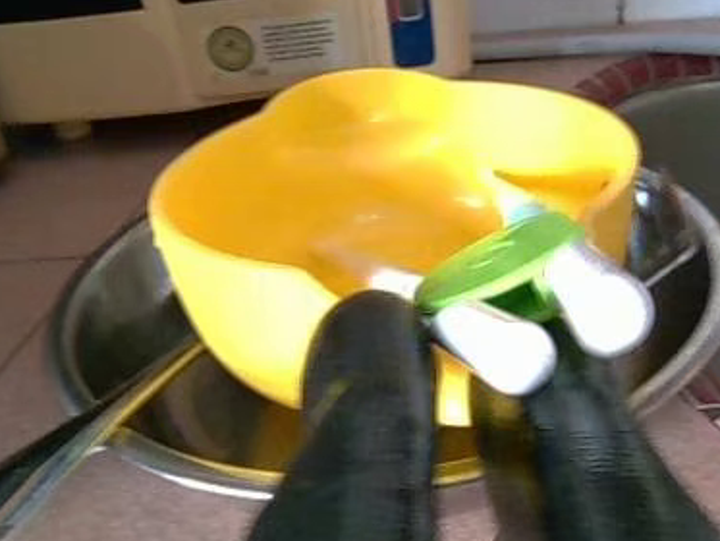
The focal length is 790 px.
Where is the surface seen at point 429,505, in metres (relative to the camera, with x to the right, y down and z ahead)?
(0.006, 0.020, 0.066)

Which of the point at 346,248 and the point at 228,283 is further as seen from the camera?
the point at 346,248

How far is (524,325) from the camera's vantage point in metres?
0.08

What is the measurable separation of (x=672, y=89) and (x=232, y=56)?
0.23 m

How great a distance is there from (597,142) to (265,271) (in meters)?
0.09

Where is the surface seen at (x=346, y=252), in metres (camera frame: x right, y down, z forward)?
(-0.004, -0.005, 0.217)

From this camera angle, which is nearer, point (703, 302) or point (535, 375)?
point (535, 375)

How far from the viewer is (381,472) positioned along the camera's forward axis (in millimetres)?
67

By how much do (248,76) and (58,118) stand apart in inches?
3.61

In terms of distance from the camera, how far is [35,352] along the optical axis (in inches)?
9.36

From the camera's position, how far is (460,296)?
9.2 centimetres

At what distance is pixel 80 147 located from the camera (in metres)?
0.38

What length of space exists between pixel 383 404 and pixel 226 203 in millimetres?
135

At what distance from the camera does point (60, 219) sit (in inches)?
12.54

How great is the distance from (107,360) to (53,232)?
137 mm

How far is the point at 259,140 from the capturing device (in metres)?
0.22

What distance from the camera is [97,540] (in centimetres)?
16.9

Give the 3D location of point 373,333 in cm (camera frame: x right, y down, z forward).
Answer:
(0.2, 0.7, 9.0)

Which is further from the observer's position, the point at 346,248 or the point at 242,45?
the point at 242,45

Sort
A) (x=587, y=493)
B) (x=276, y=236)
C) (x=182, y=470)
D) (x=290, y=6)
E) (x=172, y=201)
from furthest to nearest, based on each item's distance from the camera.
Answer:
(x=290, y=6)
(x=276, y=236)
(x=172, y=201)
(x=182, y=470)
(x=587, y=493)

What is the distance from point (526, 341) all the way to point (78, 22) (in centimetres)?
31.2

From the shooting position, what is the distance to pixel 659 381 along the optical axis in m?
0.15

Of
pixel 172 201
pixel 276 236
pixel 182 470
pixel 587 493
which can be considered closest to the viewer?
pixel 587 493
